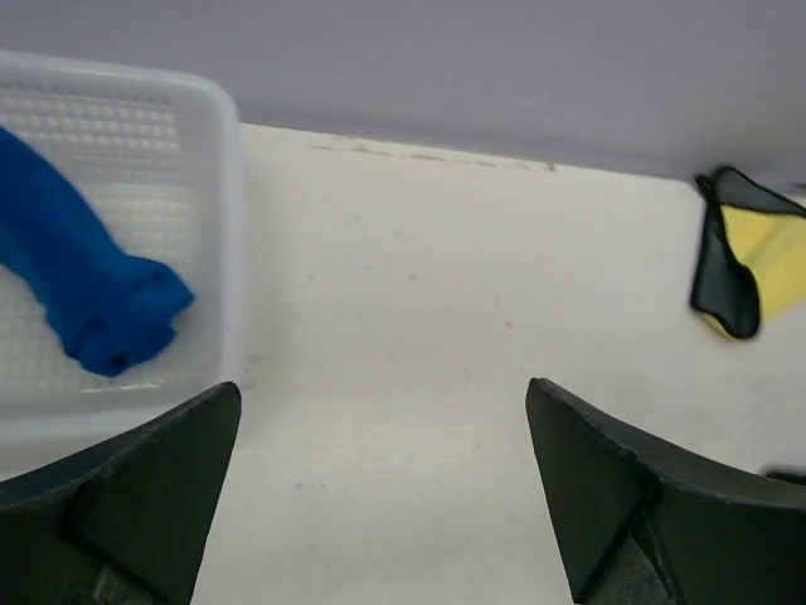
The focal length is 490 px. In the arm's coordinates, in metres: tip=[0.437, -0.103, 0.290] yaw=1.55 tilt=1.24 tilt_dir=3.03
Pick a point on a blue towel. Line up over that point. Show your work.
Blue towel: pixel (110, 301)
Going straight down, the gripper lands at: (307, 461)
Gap right in the picture ≈ -0.147 m
Gap up in the picture ≈ 0.095 m
Picture right, in the arm's axes = (cos(yaw), sin(yaw)) = (cos(1.55), sin(1.55)) = (0.021, 1.000)
Picture up, in the arm's axes = (-sin(yaw), cos(yaw)) = (-1.000, 0.021)
Move = gap right * picture right + gap up * picture up = -0.147 * (0.021, 1.000) + 0.095 * (-1.000, 0.021) = (-0.098, -0.145) m
Goal = tip + move = (0.437, -0.103) + (-0.098, -0.145) = (0.339, -0.248) m
Distance to move = sqrt((-0.098)^2 + (-0.145)^2) = 0.175 m
Lined up already (within 0.02 m)? 0.175 >= 0.02, so no
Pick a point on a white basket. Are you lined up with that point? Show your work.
White basket: pixel (146, 139)
Going straight down, the gripper lands at: (307, 461)
Gap right in the picture ≈ -0.155 m
Gap up in the picture ≈ 0.245 m
Picture right, in the arm's axes = (cos(yaw), sin(yaw)) = (cos(1.55), sin(1.55)) = (0.021, 1.000)
Picture up, in the arm's axes = (-sin(yaw), cos(yaw)) = (-1.000, 0.021)
Move = gap right * picture right + gap up * picture up = -0.155 * (0.021, 1.000) + 0.245 * (-1.000, 0.021) = (-0.248, -0.150) m
Goal = tip + move = (0.437, -0.103) + (-0.248, -0.150) = (0.189, -0.253) m
Distance to move = sqrt((-0.248)^2 + (-0.150)^2) = 0.290 m
Lined up (within 0.02 m)? 0.290 >= 0.02, so no
